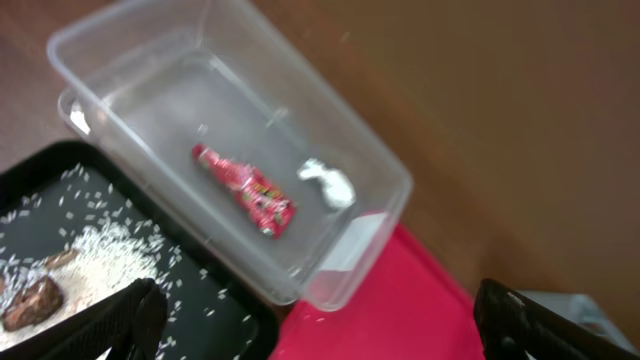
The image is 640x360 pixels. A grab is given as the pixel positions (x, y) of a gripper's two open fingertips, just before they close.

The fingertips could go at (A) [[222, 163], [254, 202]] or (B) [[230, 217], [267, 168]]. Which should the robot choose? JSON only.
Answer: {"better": "B", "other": "too_narrow"}

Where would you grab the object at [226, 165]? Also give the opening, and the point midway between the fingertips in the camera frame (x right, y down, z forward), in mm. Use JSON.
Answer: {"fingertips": [[225, 206], [259, 166]], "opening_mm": 66, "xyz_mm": [-89, 5, 376]}

